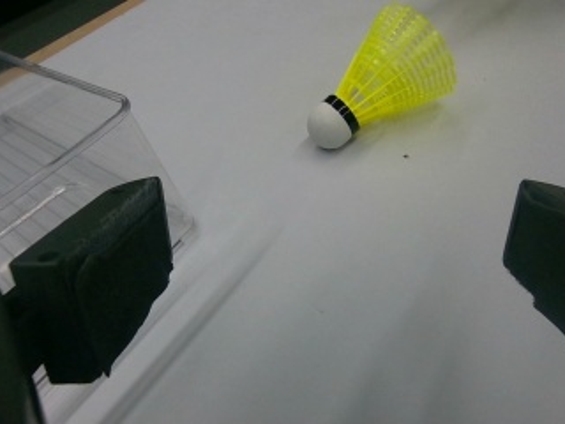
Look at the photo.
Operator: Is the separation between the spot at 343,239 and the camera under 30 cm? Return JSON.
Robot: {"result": true}
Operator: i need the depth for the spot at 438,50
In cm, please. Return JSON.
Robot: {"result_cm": 20.9}
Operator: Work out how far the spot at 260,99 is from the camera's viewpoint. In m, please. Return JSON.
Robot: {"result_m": 0.280}
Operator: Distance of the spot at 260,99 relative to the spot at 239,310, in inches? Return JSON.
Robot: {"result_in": 6.5}
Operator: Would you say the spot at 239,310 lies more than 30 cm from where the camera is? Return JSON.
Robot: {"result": false}
